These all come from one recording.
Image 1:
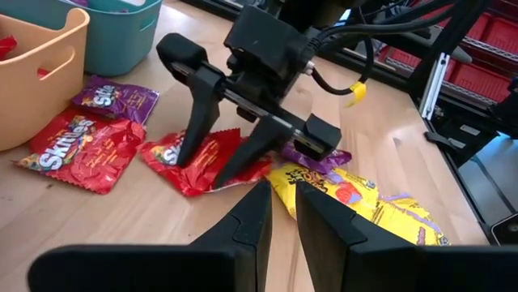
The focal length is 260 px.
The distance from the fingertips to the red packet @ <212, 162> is 14.0cm.
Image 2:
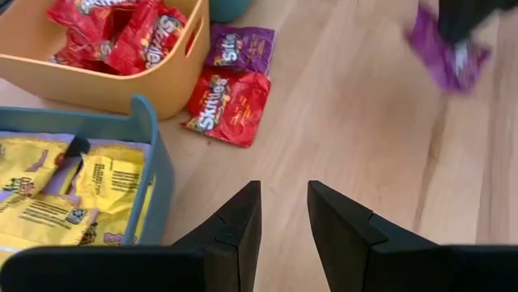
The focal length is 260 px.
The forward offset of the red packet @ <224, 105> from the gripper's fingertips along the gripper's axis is 15.2cm.
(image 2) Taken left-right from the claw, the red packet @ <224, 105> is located 4.6cm left.
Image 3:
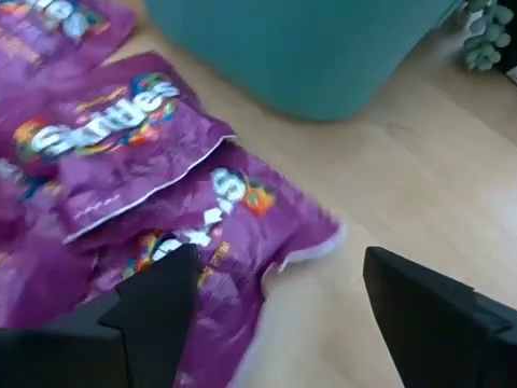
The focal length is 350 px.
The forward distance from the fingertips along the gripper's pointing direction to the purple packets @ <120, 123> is 2.9cm.
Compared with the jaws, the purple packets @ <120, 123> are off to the left.
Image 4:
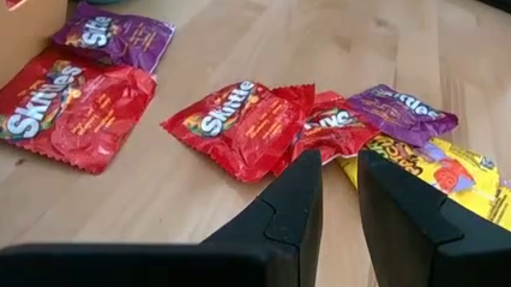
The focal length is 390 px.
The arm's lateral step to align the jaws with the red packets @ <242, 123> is 4.9cm left.
